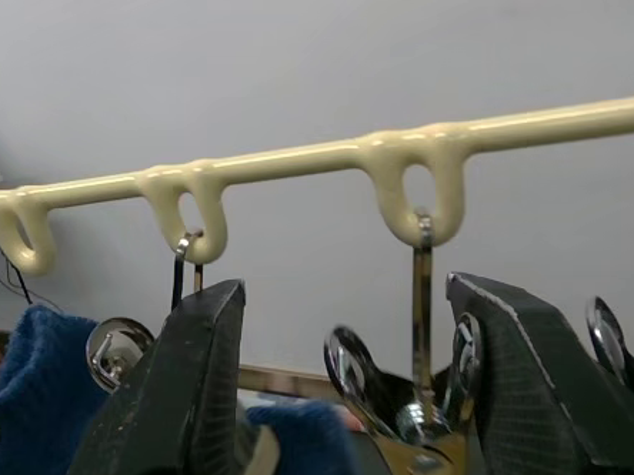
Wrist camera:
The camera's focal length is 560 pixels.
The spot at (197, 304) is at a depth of 9 centimetres.
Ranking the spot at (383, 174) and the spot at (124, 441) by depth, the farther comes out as the spot at (383, 174).
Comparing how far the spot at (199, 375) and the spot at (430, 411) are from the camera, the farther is the spot at (430, 411).
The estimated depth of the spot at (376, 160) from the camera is 11 centimetres.
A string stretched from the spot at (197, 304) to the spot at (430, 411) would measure 4 centimetres.
